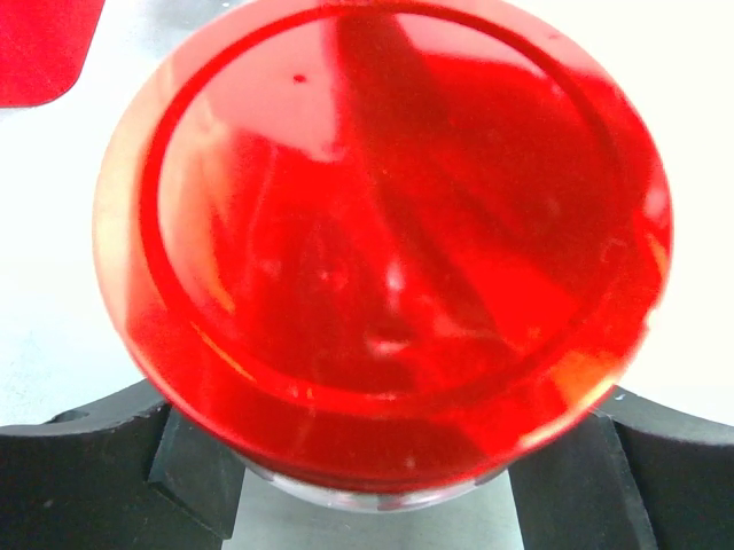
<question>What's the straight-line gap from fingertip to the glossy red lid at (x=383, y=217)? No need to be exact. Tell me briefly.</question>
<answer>About 10 cm from the glossy red lid at (x=383, y=217).</answer>
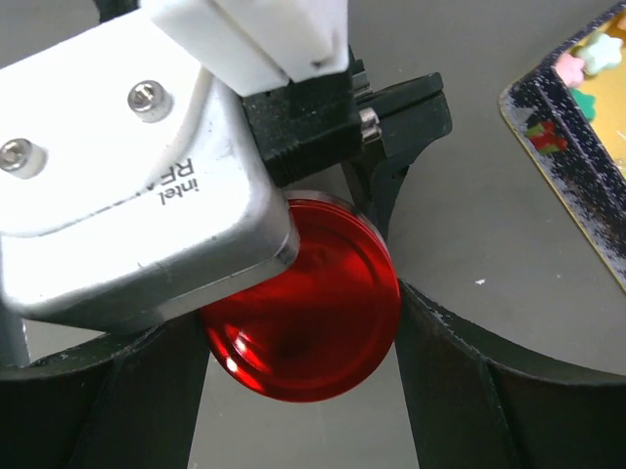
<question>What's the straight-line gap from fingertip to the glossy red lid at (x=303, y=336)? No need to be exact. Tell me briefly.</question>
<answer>About 3 cm from the glossy red lid.</answer>
